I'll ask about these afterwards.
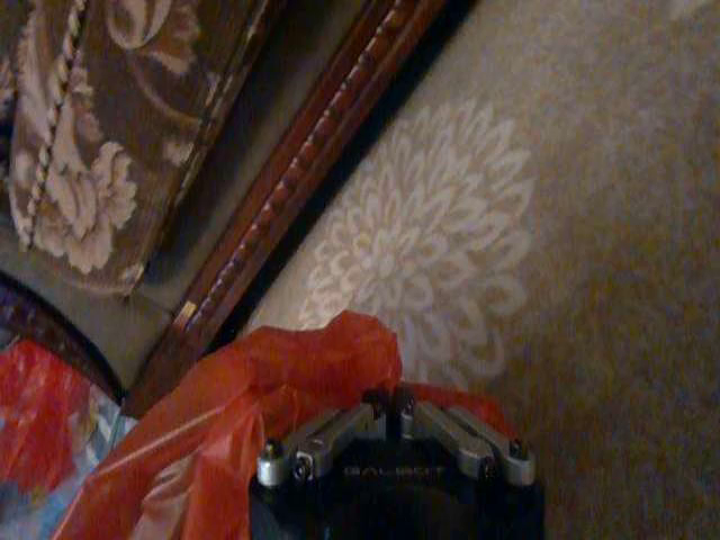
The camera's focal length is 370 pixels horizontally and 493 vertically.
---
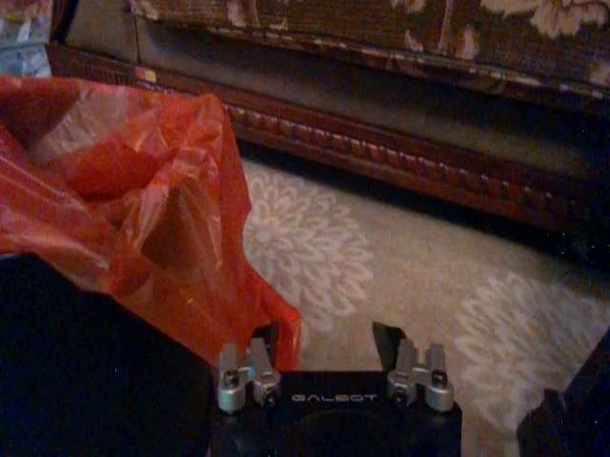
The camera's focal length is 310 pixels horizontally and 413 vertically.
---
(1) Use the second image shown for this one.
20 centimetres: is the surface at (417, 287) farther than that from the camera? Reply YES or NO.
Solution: YES
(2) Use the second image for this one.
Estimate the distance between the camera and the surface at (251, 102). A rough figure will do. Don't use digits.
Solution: seventy centimetres
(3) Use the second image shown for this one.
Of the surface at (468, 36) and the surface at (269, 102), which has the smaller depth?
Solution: the surface at (468, 36)
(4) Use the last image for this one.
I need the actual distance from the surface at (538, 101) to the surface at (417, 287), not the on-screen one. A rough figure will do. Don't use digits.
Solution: thirty centimetres
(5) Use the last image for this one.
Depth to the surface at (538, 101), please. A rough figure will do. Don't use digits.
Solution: forty-nine centimetres
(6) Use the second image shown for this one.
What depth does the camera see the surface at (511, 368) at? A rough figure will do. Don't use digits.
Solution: forty-eight centimetres
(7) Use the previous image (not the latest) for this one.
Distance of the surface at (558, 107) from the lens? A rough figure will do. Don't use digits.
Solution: forty-two centimetres
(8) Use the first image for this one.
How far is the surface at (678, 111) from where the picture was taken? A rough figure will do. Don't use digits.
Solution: thirty-three centimetres
